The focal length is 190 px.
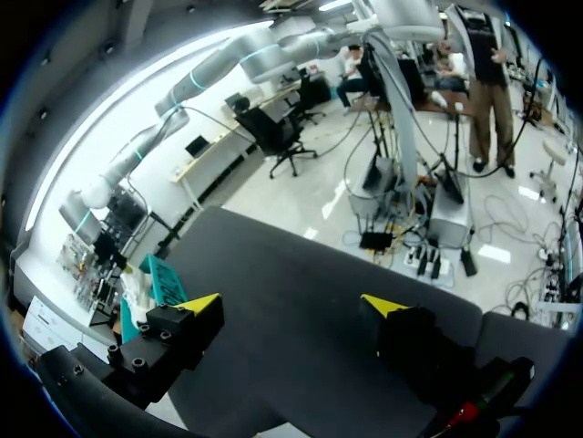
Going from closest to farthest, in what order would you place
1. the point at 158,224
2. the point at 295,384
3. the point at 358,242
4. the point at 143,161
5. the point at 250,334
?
the point at 295,384
the point at 250,334
the point at 358,242
the point at 143,161
the point at 158,224

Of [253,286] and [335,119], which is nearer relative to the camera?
[253,286]

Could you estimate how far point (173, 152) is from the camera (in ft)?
8.225

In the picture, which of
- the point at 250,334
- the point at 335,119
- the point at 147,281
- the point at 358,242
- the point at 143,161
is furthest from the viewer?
the point at 335,119

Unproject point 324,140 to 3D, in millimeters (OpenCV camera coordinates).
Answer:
(467, -1204, 2554)

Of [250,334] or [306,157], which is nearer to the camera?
[250,334]

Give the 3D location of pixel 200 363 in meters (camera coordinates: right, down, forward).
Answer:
(-0.258, 0.394, 0.393)

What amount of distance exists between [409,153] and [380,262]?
623mm

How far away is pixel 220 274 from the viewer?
59.3 centimetres

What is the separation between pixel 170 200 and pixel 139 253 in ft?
3.496

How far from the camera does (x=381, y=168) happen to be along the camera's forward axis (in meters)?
1.165

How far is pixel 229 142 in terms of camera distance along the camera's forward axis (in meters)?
3.215

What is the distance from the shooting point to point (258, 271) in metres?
0.528

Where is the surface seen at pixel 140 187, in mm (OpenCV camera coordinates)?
(-2340, -565, 2259)

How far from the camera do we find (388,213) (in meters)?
1.113

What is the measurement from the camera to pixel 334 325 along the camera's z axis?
1.121ft

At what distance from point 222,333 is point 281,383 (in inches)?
8.72

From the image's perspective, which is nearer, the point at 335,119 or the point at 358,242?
the point at 358,242

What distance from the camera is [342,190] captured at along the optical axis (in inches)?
67.37

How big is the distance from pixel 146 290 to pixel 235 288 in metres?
0.311

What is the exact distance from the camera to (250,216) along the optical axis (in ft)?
6.972

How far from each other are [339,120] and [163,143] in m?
2.893

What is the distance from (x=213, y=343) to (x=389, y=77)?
1.116 metres
